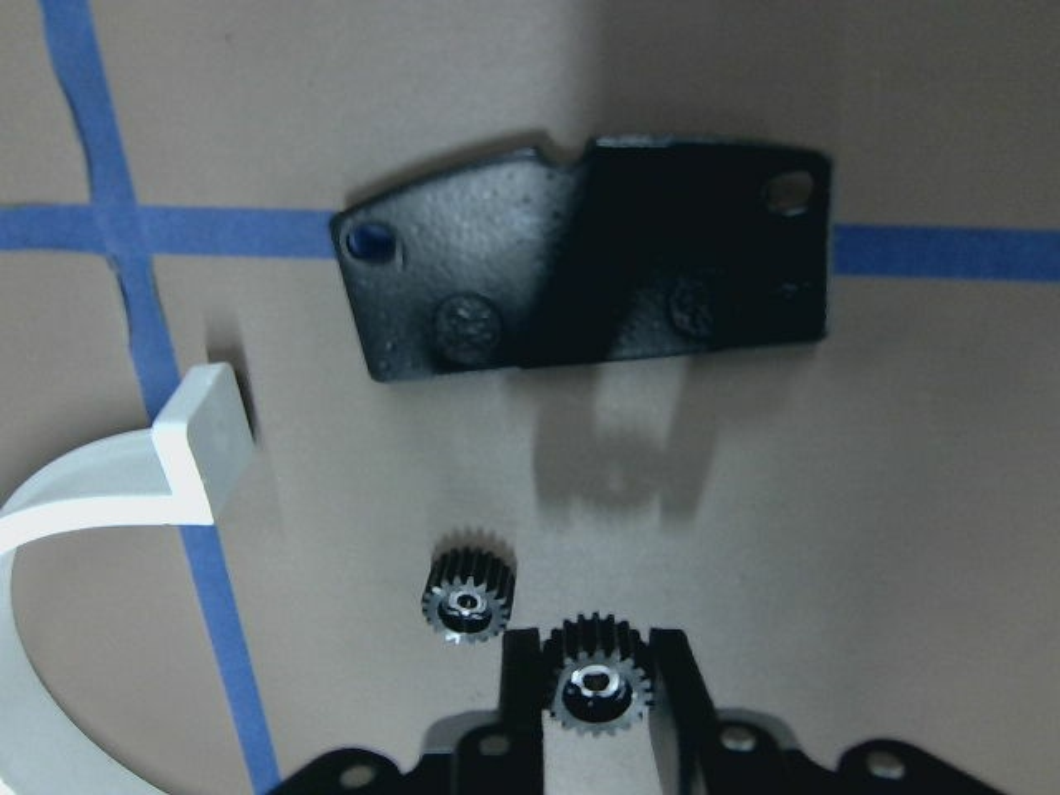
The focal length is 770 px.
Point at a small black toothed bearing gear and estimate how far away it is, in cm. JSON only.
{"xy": [469, 592], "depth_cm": 18.3}
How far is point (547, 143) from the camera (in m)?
0.139
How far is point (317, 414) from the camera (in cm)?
17.1
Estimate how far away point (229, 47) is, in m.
0.135
